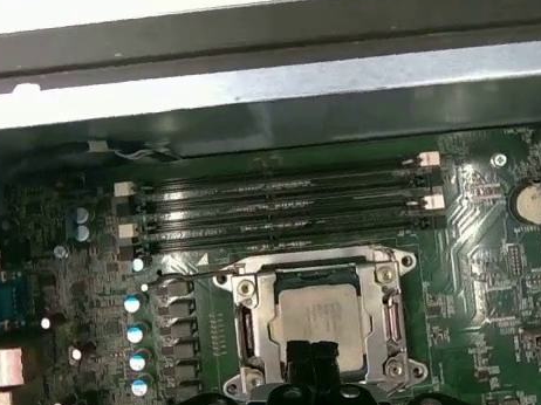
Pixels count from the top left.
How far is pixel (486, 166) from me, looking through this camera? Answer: 23.3 cm
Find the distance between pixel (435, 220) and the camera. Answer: 21.7 cm
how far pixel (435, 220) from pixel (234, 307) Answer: 10.6 cm
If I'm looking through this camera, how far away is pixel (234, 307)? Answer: 23.4 cm
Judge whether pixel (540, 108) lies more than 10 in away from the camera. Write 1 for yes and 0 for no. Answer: 0
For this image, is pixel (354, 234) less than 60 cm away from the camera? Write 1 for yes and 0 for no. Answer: 1
